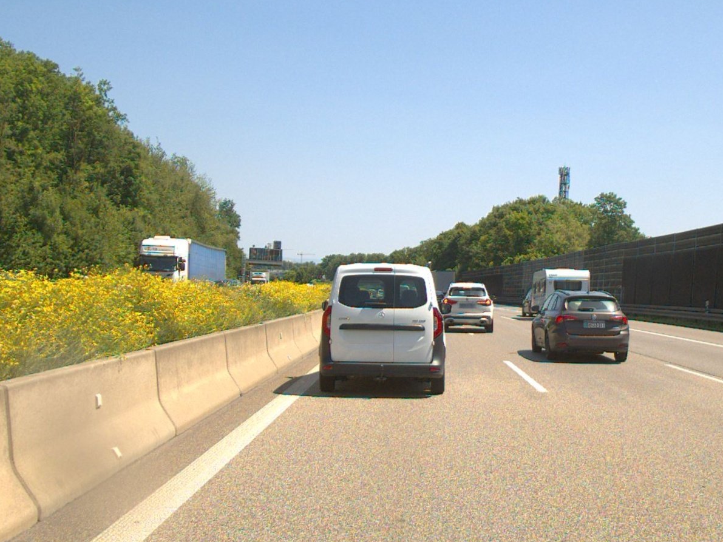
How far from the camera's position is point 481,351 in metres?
23.5

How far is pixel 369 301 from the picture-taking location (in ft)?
41.8

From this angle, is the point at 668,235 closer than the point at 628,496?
No

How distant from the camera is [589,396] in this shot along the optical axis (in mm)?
13794

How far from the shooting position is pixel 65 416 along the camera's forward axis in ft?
23.5

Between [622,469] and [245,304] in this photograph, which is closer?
[622,469]

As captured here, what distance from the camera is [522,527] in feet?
20.0

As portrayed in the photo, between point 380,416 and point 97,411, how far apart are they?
4.31m

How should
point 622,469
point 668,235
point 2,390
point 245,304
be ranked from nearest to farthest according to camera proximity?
point 2,390 → point 622,469 → point 245,304 → point 668,235

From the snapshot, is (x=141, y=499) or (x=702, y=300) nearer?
(x=141, y=499)

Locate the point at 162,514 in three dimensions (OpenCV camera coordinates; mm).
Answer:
(-1301, 1528, 6542)

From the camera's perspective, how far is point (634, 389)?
14.8 metres

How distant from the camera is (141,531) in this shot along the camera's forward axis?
6104mm

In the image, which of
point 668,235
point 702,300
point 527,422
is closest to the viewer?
point 527,422

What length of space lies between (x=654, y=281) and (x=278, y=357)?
46.2 metres

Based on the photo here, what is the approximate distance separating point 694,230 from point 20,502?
1990 inches

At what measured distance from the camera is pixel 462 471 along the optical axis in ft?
26.7

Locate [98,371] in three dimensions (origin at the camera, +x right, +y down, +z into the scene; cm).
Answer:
(-209, 76, 797)

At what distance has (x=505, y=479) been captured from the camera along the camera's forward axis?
7.78 m

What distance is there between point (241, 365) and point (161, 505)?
7341 mm

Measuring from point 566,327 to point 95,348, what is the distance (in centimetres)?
1323

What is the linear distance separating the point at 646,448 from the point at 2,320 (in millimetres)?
5835

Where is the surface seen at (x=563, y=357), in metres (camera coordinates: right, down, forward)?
(4.41, 1.81, 21.10)
